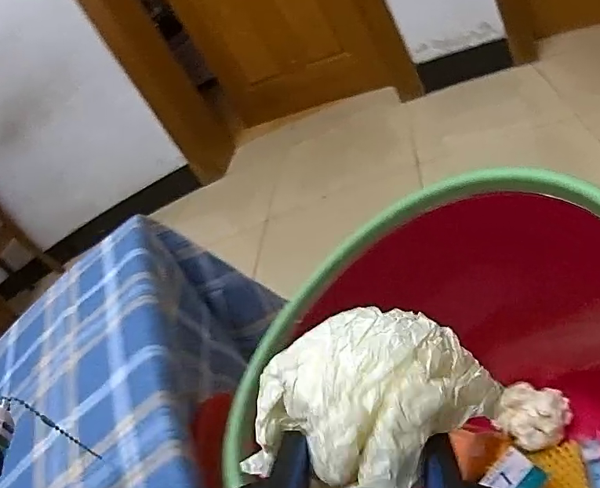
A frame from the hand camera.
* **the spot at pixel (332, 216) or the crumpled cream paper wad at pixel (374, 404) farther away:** The spot at pixel (332, 216)
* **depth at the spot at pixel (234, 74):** 212.9cm
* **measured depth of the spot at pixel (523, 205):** 25.7cm
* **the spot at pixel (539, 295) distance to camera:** 30.1cm
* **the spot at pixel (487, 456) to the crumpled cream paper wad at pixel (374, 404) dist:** 31.1cm
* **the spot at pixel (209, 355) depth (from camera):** 44.4cm
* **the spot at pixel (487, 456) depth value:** 35.0cm
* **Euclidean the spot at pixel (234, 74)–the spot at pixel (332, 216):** 110.9cm
